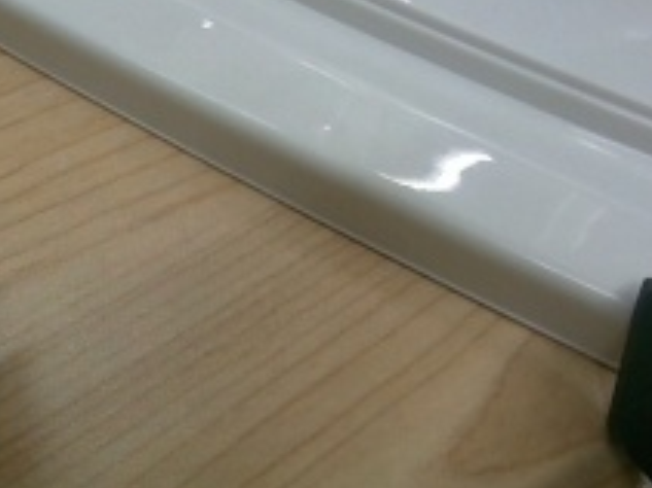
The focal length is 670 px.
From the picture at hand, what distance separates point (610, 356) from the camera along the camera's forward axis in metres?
0.102

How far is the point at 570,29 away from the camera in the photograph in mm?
129

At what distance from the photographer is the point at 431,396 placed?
104mm

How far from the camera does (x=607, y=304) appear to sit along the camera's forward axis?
9.2 cm

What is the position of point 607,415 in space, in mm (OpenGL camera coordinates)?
(40, -25, -102)

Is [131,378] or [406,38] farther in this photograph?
[406,38]

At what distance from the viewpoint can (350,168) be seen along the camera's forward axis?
0.356ft

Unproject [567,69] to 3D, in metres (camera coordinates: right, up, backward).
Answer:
(0.040, 0.029, -0.121)

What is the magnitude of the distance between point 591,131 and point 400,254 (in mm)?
34

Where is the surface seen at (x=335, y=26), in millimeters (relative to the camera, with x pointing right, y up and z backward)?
(1, 40, -127)

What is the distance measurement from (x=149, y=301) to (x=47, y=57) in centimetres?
5.3

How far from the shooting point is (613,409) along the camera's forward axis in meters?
0.094

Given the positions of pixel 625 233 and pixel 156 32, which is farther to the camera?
pixel 156 32

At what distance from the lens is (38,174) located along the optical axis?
0.113 metres

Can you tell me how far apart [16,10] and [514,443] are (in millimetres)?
112

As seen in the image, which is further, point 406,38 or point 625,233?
point 406,38

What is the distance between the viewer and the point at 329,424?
99mm

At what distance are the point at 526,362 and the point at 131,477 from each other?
0.199 ft

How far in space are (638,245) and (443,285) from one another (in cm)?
2.8

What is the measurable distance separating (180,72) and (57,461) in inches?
2.62

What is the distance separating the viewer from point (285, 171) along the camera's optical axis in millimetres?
112
